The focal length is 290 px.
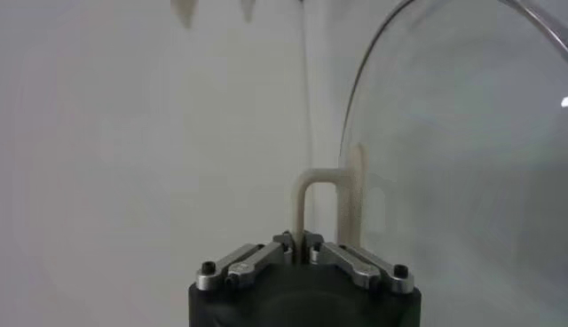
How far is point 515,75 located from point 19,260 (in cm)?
78.3

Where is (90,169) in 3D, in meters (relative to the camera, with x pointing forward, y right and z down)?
(0.563, -0.378, 0.009)

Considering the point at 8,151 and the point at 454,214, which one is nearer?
the point at 454,214

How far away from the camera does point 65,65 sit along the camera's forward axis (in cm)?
55.4

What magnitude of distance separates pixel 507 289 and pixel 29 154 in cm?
73.3

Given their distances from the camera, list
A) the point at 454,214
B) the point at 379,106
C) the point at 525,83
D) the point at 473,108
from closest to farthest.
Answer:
the point at 525,83 → the point at 473,108 → the point at 454,214 → the point at 379,106

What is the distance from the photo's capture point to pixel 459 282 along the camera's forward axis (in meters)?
0.21

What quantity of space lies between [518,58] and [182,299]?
2.091ft

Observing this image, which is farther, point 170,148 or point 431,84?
point 170,148

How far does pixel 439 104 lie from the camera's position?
0.21 meters

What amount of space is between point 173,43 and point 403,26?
0.47 m

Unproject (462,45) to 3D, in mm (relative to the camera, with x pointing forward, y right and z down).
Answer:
(187, 115, -77)

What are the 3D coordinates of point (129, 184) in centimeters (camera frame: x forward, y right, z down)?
(57.1, -30.7, 3.8)

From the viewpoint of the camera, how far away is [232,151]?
0.59 m

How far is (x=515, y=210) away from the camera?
162 millimetres

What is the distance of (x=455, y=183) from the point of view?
0.21 m

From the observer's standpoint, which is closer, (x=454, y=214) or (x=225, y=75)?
(x=454, y=214)

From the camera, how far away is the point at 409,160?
0.848 feet

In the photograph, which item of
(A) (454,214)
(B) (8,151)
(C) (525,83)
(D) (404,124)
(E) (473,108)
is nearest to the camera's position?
(C) (525,83)

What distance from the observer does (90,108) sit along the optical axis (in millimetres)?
560

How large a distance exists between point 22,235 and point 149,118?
328 mm

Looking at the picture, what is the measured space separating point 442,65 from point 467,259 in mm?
137

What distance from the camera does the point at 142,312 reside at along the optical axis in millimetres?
580
